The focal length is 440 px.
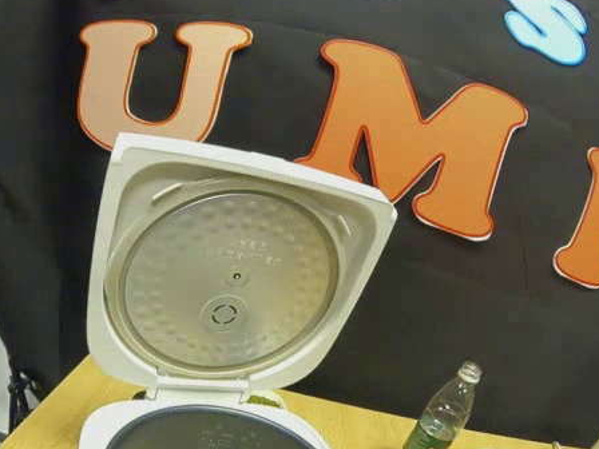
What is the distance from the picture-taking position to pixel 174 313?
356 millimetres

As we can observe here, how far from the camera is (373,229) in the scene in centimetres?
36.5

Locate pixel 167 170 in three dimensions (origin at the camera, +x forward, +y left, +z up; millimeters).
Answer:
(294, 91, 46)

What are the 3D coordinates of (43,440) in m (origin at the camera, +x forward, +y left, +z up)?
(0.414, 0.328, -0.308)

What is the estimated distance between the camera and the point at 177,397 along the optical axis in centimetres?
38.8

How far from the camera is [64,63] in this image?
71.2 cm

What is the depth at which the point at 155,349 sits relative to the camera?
0.37 meters

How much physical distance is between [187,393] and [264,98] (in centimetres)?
51.9

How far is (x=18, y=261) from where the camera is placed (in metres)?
0.80

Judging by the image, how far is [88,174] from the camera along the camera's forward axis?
75.4cm

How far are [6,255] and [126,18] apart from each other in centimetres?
63.2

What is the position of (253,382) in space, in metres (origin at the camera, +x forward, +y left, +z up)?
(0.418, 0.045, -0.187)

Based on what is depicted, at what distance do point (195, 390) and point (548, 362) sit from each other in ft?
2.29

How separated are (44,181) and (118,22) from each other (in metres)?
0.40

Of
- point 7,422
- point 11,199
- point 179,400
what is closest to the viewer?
point 179,400

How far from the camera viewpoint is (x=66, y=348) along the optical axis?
879mm

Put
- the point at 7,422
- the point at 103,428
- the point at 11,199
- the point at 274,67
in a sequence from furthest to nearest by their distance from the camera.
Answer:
the point at 7,422
the point at 11,199
the point at 274,67
the point at 103,428

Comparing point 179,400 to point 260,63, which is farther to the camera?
point 260,63

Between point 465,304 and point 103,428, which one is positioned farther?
point 465,304

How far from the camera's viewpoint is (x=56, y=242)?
802 mm

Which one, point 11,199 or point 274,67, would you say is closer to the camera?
point 274,67

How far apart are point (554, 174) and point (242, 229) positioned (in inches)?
24.14
